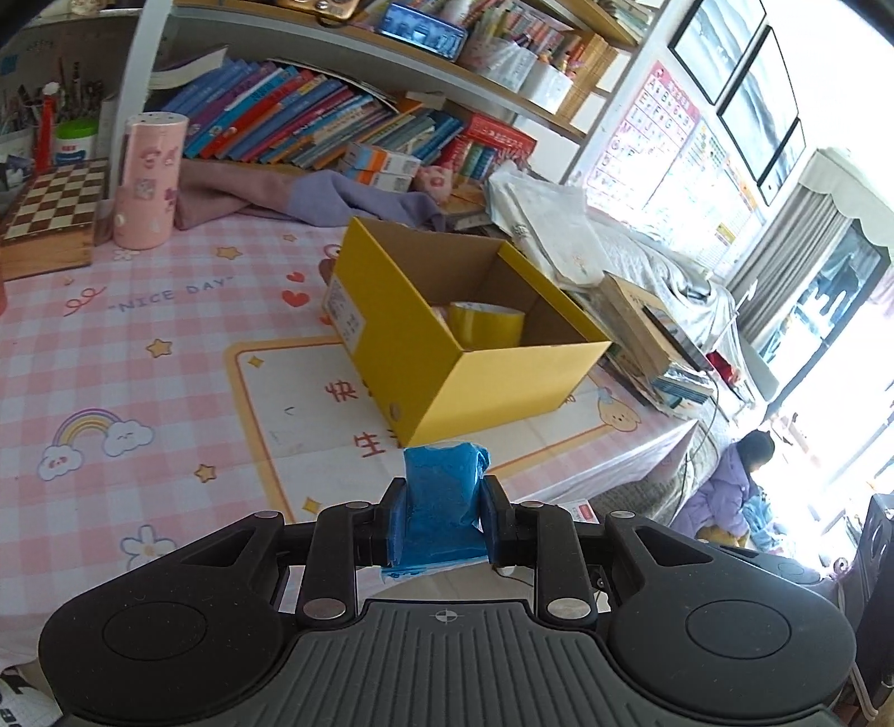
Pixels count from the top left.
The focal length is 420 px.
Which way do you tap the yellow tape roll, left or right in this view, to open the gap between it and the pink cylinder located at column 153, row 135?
right

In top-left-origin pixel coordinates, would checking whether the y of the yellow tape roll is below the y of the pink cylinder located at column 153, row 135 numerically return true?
no

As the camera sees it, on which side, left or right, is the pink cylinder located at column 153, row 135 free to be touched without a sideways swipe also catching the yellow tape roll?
left

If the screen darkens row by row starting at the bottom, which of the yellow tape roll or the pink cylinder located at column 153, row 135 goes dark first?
the yellow tape roll

